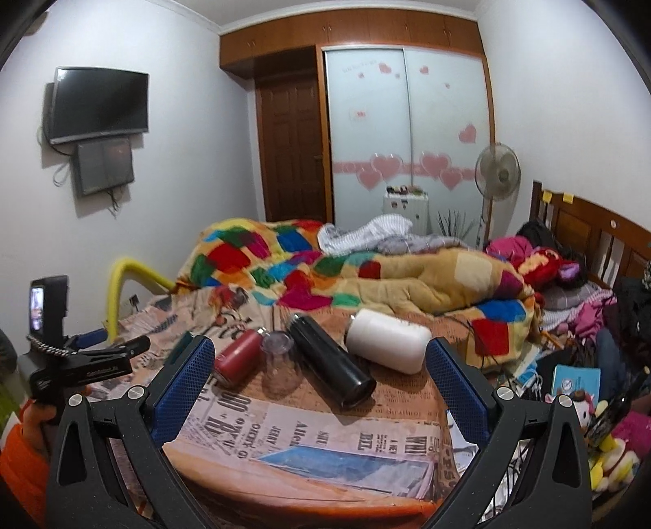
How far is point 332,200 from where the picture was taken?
86.76 inches

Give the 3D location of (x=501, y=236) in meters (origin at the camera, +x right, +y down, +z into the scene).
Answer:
(1.570, -0.283, 1.708)

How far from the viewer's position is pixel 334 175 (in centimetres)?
213.2

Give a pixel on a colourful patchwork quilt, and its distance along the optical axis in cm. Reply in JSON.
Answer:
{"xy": [326, 269], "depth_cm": 93.1}

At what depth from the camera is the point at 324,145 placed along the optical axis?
78.46 inches

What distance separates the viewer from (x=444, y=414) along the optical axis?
0.30 meters

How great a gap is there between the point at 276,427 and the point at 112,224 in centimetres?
142.9

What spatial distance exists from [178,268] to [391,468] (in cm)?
186.4

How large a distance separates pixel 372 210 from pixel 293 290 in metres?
1.62

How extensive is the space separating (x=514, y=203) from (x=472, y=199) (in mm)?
450

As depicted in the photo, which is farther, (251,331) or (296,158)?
(296,158)

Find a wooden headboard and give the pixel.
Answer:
[590,232]

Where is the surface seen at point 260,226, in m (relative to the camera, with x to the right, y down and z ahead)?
(-0.276, -0.210, 1.183)

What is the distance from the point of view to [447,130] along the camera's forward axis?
1.71 m

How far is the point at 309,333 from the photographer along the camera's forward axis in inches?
16.52

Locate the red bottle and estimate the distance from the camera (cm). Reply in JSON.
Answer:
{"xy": [236, 358], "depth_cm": 38.3}

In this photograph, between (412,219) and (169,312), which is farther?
(412,219)

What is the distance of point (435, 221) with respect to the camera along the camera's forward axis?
205.0cm

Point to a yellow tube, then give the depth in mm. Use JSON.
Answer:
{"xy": [114, 287], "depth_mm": 1068}

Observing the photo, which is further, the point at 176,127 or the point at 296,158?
the point at 296,158

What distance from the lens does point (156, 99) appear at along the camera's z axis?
1.19m

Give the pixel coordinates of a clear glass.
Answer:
(279, 364)

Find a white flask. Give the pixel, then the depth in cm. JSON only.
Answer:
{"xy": [387, 340], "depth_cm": 37.2}
